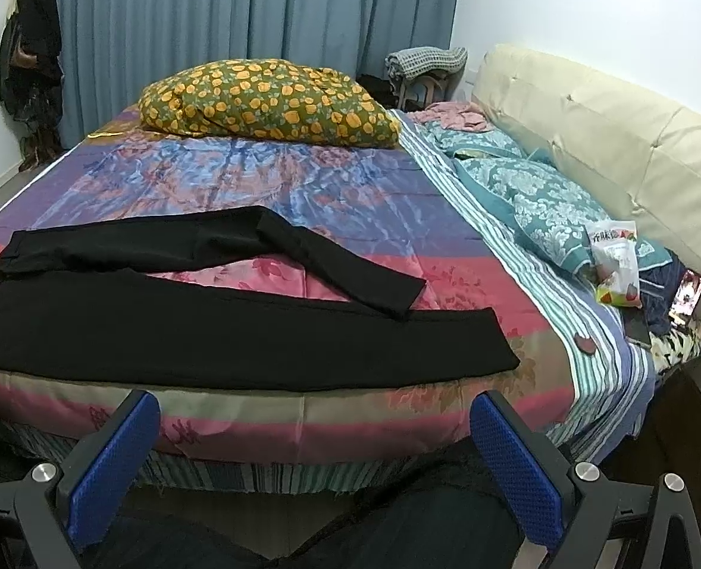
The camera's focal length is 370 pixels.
Give me the depth of the surface at x=332, y=288. (in meters)
Roughly 0.60 m.

closest to cam between the surface at x=365, y=48 and the surface at x=324, y=399?
The surface at x=324, y=399.

Nearer to camera: the surface at x=269, y=50, or the surface at x=326, y=377?
The surface at x=326, y=377.

